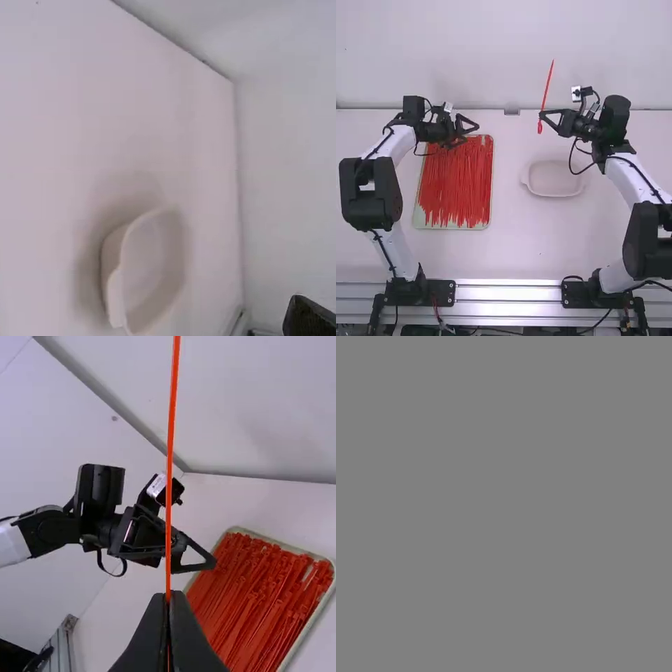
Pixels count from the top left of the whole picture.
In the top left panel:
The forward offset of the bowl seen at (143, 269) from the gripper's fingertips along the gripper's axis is 28.8cm.
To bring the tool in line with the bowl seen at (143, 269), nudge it right.
